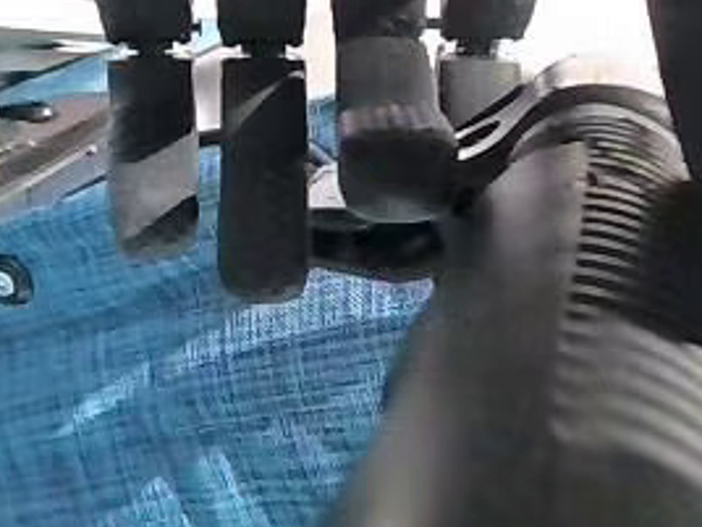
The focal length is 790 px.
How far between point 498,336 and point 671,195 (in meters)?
0.029

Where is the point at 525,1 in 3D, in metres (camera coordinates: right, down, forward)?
(0.026, -0.040, 0.116)

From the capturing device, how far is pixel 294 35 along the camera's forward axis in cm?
13.0

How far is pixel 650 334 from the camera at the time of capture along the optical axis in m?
0.064

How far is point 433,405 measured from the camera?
62 millimetres

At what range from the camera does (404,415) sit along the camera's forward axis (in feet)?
0.207

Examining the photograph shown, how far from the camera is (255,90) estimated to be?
0.413ft

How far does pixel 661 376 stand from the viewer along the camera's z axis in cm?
6.1

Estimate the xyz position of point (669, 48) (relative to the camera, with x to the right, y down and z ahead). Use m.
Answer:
(0.030, -0.020, 0.073)

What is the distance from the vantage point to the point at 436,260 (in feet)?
0.375

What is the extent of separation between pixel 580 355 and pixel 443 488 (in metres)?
0.015

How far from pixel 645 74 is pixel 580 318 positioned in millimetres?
53

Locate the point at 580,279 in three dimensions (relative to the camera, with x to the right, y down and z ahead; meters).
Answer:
(0.019, 0.001, 0.068)

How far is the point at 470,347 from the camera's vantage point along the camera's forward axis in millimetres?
65

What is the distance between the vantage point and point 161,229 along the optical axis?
130 mm
